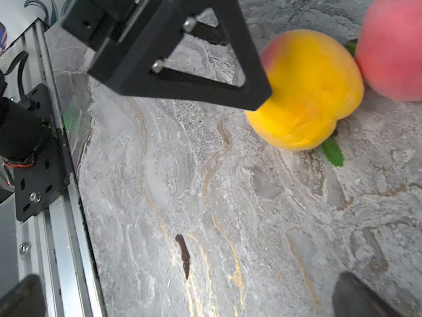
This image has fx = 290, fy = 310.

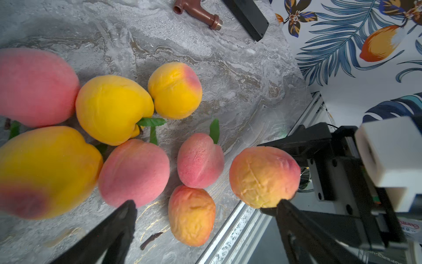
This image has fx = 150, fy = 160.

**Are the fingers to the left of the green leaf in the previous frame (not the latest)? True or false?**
True

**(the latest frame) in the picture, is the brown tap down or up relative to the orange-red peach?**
Up

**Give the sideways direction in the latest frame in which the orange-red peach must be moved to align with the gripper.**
Right

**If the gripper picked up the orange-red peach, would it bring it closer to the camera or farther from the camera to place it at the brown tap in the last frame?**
Farther

